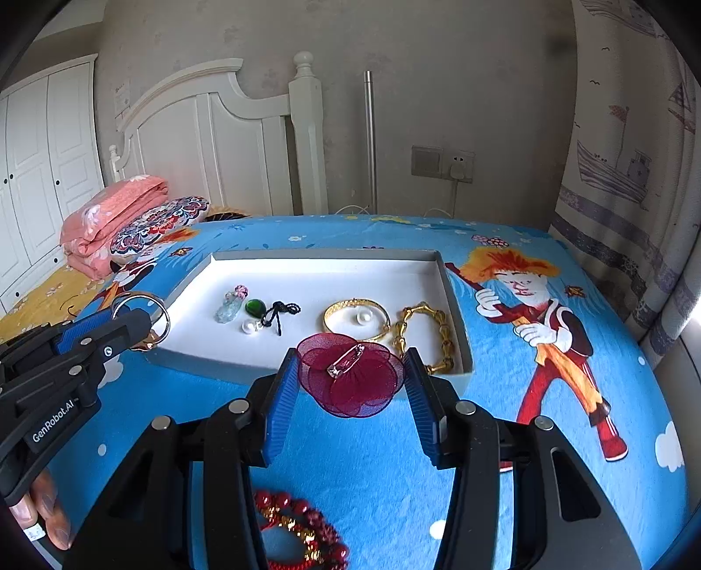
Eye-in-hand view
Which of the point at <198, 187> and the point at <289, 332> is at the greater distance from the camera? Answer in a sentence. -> That's the point at <198, 187>.
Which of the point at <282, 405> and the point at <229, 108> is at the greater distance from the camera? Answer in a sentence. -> That's the point at <229, 108>.
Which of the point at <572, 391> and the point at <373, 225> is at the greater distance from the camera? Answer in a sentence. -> That's the point at <373, 225>.
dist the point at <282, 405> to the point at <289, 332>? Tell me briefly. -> Best guess: 0.169 meters.
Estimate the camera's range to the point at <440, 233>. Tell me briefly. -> Around 0.413 meters.
